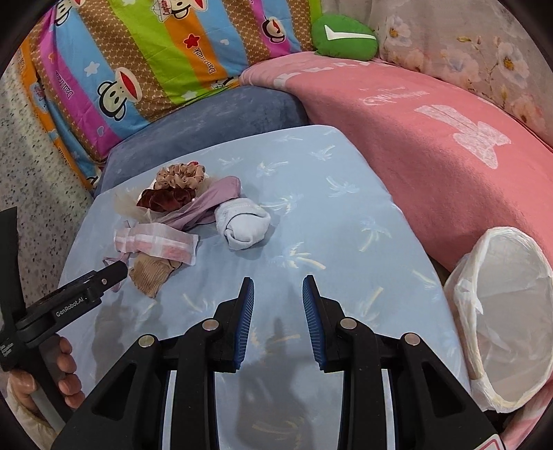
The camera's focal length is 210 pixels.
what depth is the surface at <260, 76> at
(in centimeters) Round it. 70 cm
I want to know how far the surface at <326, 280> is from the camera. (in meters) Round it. 0.21 m
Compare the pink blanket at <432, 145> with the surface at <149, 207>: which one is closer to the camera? the surface at <149, 207>
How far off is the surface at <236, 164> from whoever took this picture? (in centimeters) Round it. 36 cm
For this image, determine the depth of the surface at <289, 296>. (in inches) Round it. 8 in
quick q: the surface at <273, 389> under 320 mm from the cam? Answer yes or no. yes
